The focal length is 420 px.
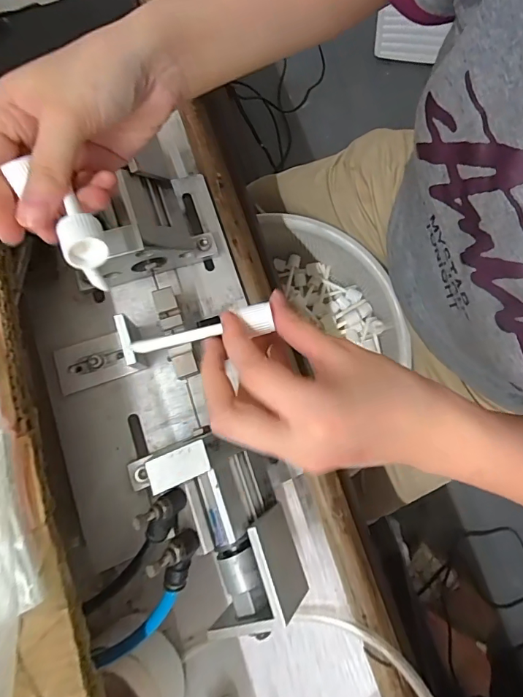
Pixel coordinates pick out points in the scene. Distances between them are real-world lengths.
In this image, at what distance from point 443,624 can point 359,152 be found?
0.966 meters

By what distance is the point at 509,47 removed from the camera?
163 mm

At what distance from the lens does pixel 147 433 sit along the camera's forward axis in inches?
14.49

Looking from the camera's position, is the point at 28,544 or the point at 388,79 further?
the point at 388,79

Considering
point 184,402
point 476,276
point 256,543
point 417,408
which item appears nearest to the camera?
point 417,408

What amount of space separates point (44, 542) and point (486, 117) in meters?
0.328

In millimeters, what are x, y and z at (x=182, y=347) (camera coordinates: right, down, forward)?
(-54, -8, 348)

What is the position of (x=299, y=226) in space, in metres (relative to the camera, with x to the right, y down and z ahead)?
(0.057, -0.174, 0.558)

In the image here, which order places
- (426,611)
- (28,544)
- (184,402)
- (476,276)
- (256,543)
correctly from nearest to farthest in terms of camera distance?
(476,276) < (28,544) < (256,543) < (184,402) < (426,611)

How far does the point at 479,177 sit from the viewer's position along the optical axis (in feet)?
0.678

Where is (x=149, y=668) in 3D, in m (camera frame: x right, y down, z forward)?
(-0.075, 0.232, 0.402)

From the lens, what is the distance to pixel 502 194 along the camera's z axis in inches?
7.74

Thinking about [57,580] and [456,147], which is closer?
[456,147]

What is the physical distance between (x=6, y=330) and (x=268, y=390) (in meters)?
0.167

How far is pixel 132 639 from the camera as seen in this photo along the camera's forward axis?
0.328m

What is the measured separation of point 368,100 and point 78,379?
1150 millimetres

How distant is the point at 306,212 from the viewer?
0.563 metres

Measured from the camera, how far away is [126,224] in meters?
0.318

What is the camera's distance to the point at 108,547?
362mm

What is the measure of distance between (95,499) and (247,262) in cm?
21.6

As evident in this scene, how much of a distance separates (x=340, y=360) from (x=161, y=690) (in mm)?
319

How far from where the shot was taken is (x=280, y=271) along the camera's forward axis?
66.9 cm

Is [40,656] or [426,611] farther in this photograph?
[426,611]
